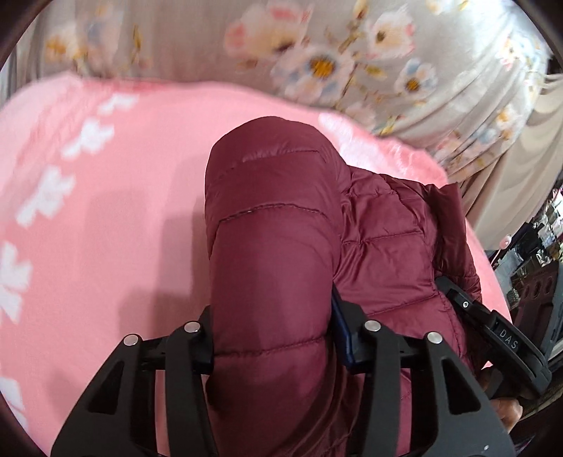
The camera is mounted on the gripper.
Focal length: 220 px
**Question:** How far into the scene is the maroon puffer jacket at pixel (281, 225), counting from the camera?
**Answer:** 9.4 centimetres.

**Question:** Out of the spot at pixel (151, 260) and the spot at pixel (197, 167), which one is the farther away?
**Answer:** The spot at pixel (197, 167).

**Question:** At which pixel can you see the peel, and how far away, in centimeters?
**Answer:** Peel not found.

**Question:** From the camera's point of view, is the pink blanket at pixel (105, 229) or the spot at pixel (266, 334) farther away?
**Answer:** The pink blanket at pixel (105, 229).

